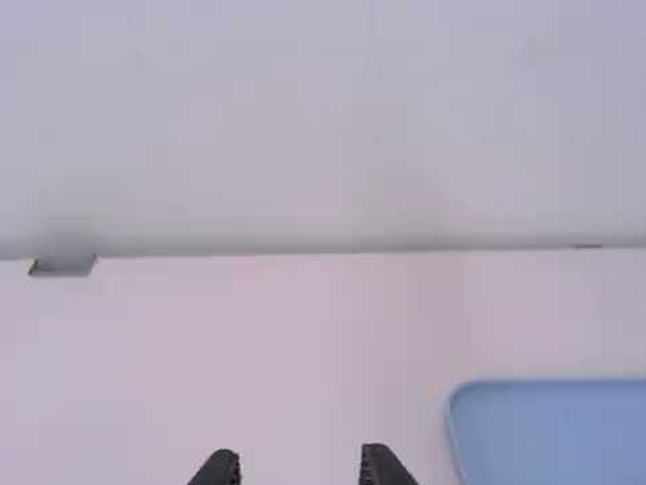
Give me the range from the camera to the surface at x=465, y=413. Give it in millimeters. -> About 408 mm.
Give me the range from the camera to the surface at x=581, y=34. Give it in millimeters. -> About 484 mm.
Give me the range from the camera to the surface at x=432, y=451. Give it in millimeters. -> About 385 mm.
Give me the range from the camera to the surface at x=592, y=359. Give it in millimeters. -> About 461 mm.
